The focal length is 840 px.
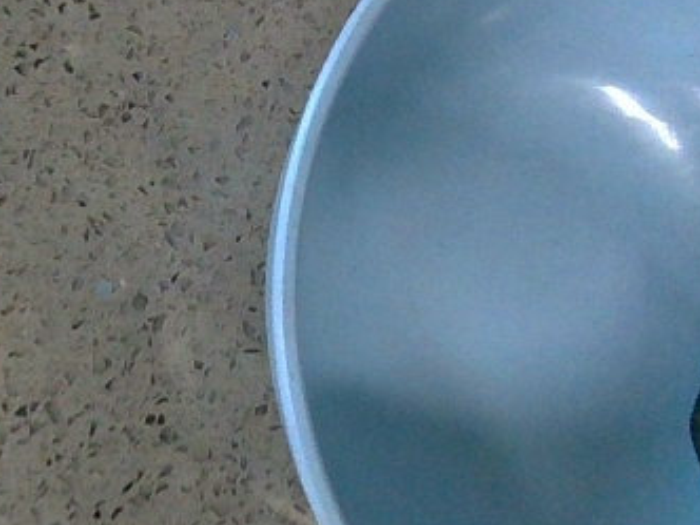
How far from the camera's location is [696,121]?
0.570 ft

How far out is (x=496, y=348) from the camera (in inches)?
6.70

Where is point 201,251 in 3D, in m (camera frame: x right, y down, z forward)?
(-0.027, -0.002, 0.153)

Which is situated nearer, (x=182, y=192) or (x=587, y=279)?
(x=182, y=192)

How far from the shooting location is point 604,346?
178mm

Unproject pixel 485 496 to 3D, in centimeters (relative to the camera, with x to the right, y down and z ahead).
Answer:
(2.5, 4.3, 16.2)

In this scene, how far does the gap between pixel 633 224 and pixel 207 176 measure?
88 mm

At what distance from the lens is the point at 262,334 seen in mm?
156

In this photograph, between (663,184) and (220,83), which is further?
(663,184)

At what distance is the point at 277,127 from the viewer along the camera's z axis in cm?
15.9

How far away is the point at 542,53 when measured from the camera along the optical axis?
162mm

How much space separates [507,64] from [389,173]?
0.099 feet

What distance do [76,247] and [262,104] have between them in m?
0.044

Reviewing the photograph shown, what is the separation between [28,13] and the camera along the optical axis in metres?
0.144

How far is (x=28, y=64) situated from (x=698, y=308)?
5.53 inches

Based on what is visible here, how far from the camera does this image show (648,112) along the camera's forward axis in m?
0.175

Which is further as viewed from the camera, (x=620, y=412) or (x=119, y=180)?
(x=620, y=412)

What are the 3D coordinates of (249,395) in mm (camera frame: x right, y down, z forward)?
(-19, 24, 154)

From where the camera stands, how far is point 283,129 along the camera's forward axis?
16.0 cm

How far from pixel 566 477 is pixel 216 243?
82mm

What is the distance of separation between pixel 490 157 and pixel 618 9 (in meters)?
0.035
